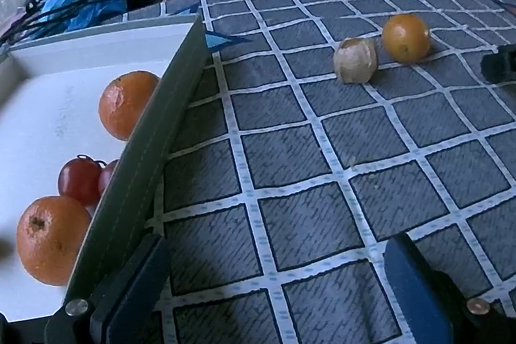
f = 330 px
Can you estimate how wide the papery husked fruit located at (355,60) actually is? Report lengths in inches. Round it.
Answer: 1
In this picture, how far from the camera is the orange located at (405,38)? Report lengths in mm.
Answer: 195
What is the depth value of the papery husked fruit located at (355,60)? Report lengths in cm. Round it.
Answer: 18
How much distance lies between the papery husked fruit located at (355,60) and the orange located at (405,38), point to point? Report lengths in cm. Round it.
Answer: 4
